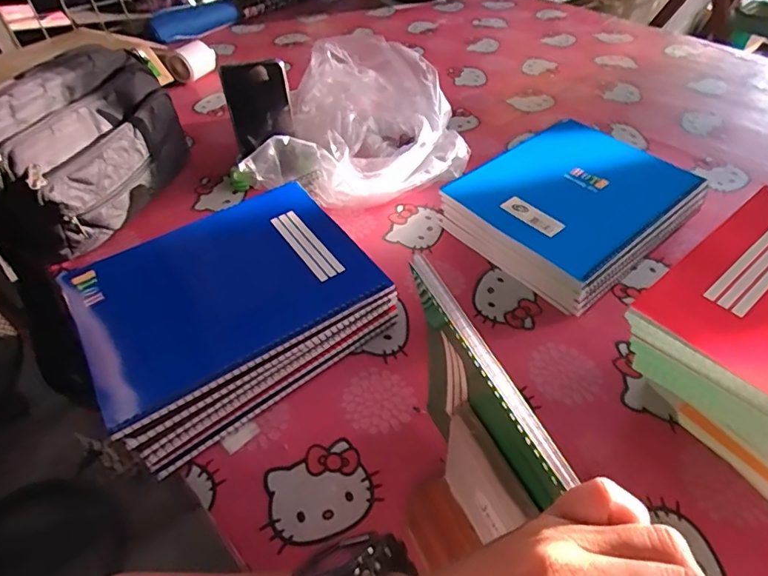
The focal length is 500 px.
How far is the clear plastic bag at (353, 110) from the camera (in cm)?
73.1
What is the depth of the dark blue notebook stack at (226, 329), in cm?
49.6
